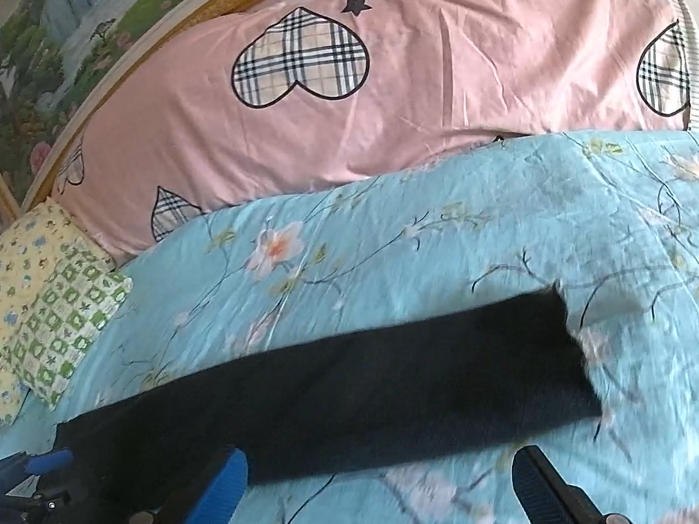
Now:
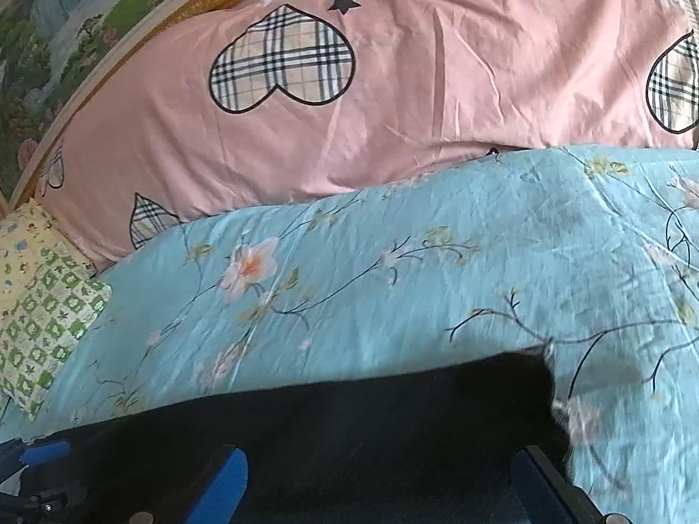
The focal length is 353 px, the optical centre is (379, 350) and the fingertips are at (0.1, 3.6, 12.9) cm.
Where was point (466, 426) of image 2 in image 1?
[493, 352]
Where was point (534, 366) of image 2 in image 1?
[548, 301]
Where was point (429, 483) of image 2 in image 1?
[464, 401]
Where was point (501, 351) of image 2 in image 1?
[518, 293]
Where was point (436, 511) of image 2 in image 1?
[472, 426]
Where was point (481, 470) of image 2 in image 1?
[510, 386]
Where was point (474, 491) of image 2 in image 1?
[505, 403]
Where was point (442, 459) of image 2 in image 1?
[474, 381]
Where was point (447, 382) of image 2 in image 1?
[473, 321]
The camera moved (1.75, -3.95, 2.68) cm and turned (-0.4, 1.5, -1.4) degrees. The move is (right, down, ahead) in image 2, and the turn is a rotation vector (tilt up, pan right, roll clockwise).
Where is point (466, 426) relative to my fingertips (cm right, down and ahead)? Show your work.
Same point in image 1: (493, 352)
Lens distortion: small
With the camera's turn undone = (493, 352) rotated by (0.4, -1.5, 1.4) degrees = (483, 352)
Parallax in y = 352 − 426 = -74 px
Pixels from centre = 352 − 350 = 2 px
Depth = (focal length × move down − pixels from centre × move ahead) ÷ parallax = (353 × (-3.95) − 2 × 2.68) ÷ (-74) = (-1394.35 − 5.36) ÷ (-74) = -1399.71 ÷ (-74) = 18.9 cm
Right of the camera ≈ 4.8 cm
Down from the camera ≈ 4.2 cm
From the fingertips = (right, down, depth) − fingertips = (4.8, 4.2, 18.9) − (0.1, 3.6, 12.9) = (4.7, 0.6, 6.0) cm
Between the fingers? no
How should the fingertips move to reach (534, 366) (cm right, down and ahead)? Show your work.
Same point in image 1: (548, 301)
Lens distortion: too large to triangulate
Depth ≈ 18.9 cm
Right of the camera ≈ 8.9 cm
Down from the camera ≈ 0.9 cm
From the fingertips = (right, down, depth) − fingertips = (8.9, 0.9, 18.9) − (0.1, 3.6, 12.9) = (8.8, -2.7, 6.0) cm
Between the fingers? no
